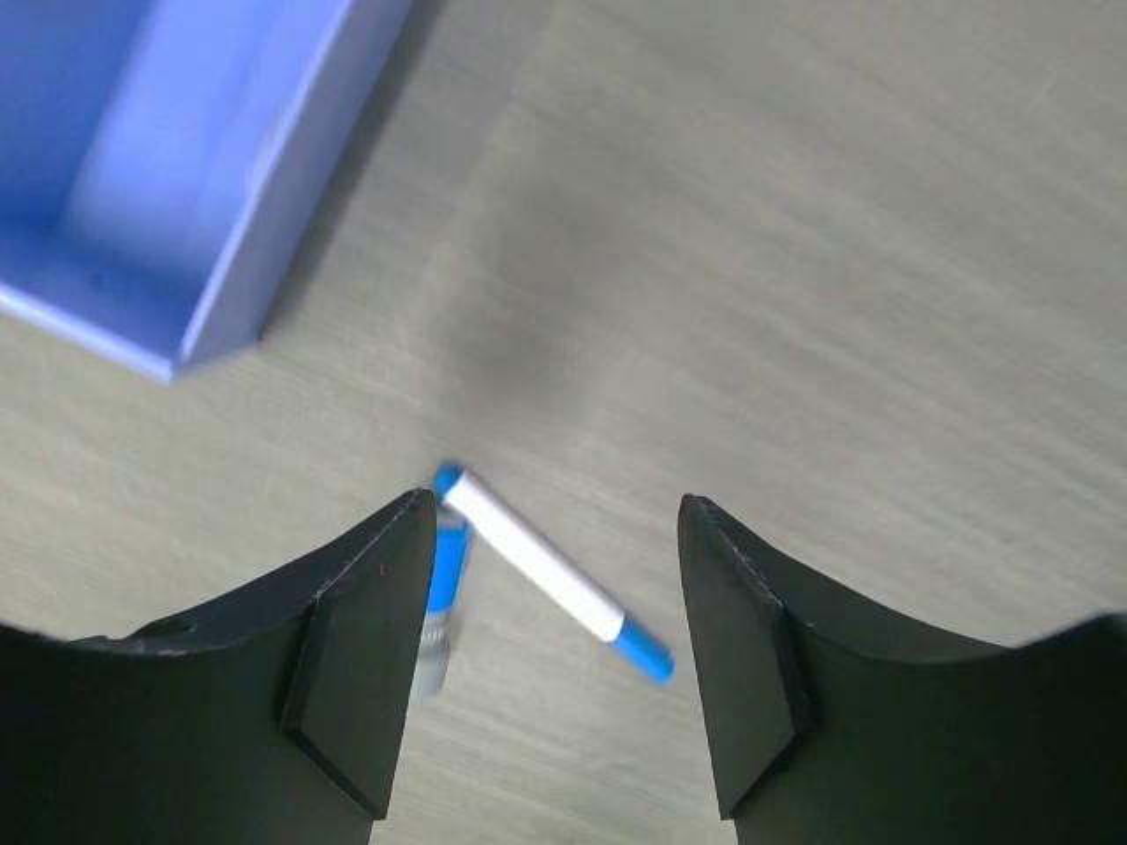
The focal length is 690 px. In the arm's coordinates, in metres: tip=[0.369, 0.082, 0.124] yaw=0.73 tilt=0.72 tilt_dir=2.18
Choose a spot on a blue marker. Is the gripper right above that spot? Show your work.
Blue marker: pixel (464, 493)
Where the gripper would land: (527, 422)
Gap right in the picture ≈ -0.024 m
Gap up in the picture ≈ -0.025 m
Picture right, in the arm's axes = (cos(yaw), sin(yaw)) = (cos(0.73), sin(0.73)) = (0.745, 0.667)
Picture up, in the arm's axes = (-sin(yaw), cos(yaw)) = (-0.667, 0.745)
Move = gap right × picture right + gap up × picture up = -0.024 × (0.745, 0.667) + (-0.025) × (-0.667, 0.745) = (-0.001, -0.035) m
New position = tip + move = (0.369, 0.082) + (-0.001, -0.035) = (0.368, 0.047) m
Distance to move = √((-0.001)² + (-0.035)²) = 0.035 m
Lined up (within 0.02 m)? 0.035 ≥ 0.02, so no
